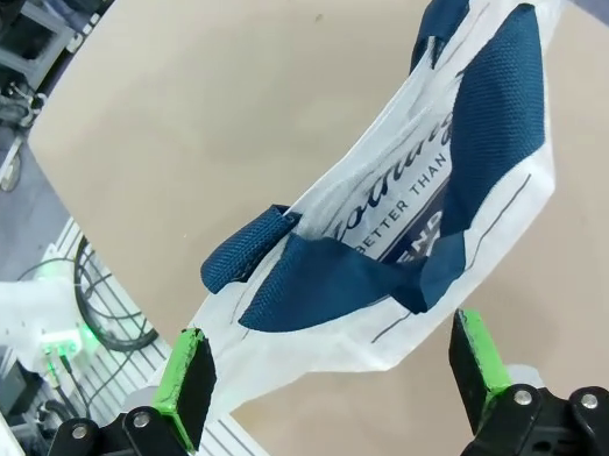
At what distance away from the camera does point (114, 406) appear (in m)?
0.622

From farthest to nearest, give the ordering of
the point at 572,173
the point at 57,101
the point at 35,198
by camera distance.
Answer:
the point at 35,198
the point at 57,101
the point at 572,173

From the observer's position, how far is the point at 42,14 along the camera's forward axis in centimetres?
151.0

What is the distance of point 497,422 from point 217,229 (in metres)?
0.412

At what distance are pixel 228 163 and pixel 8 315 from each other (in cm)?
44.6

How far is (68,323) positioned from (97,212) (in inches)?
9.72

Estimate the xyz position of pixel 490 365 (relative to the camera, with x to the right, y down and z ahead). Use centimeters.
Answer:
(4.9, 3.6, 10.1)

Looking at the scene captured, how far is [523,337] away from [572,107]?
0.237m

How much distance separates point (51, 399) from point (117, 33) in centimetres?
66.5

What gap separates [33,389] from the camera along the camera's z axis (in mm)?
678

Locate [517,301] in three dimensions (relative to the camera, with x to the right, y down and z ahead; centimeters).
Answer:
(19.4, 6.7, 35.1)

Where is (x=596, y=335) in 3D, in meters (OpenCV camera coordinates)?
(0.261, 0.096, 0.308)

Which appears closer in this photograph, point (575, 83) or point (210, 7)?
point (575, 83)

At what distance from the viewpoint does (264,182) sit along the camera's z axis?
0.454 m

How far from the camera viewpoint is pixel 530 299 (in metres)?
0.346

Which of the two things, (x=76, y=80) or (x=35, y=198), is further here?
(x=35, y=198)

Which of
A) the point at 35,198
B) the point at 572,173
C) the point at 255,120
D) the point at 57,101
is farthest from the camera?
the point at 35,198

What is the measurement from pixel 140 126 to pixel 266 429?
0.411m

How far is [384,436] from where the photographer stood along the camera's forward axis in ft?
1.230

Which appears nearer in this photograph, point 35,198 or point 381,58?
point 381,58

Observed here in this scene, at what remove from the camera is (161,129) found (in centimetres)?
51.4

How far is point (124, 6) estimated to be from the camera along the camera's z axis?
0.601 metres

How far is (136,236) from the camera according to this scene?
19.77 inches
